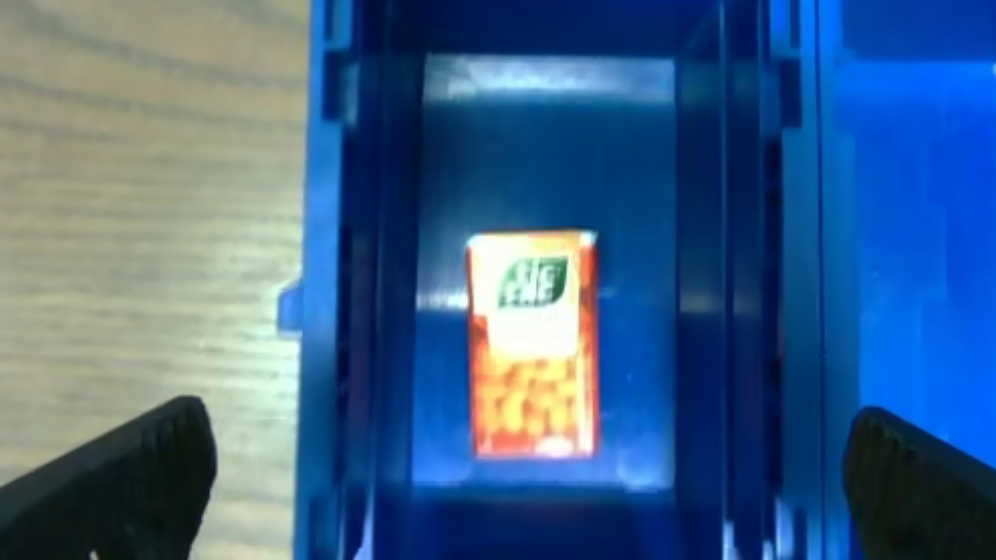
Input: How far must the end effector move forward until its tips are level with the orange box @ (531, 268)?
Output: 6.6 cm
